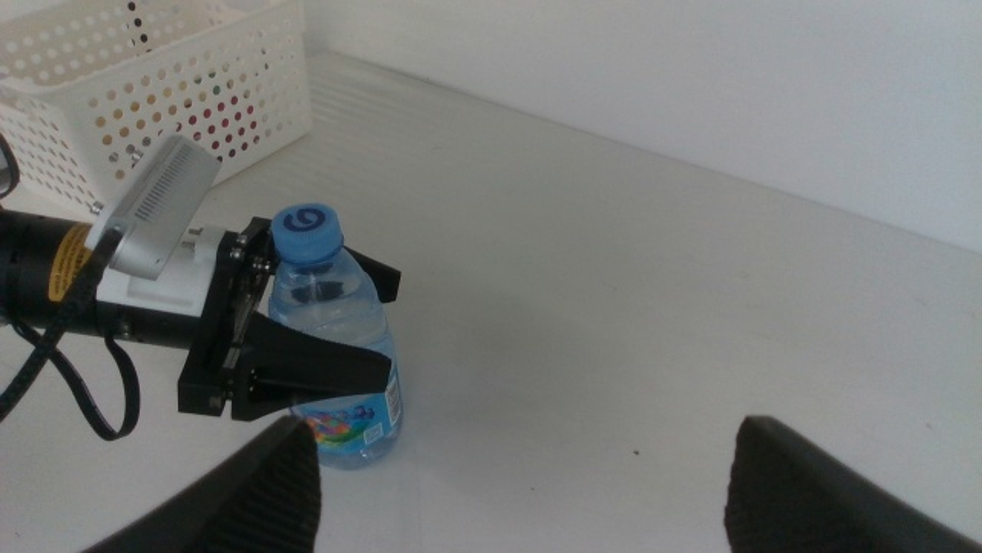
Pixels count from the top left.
Prompt: Does the blue cap lie on the left-hand or right-hand side of the gripper?
Response: Left.

Prompt: Along the gripper's pointing direction, would the blue cap lie beyond a 0.4 meters advance?
Response: Nope.

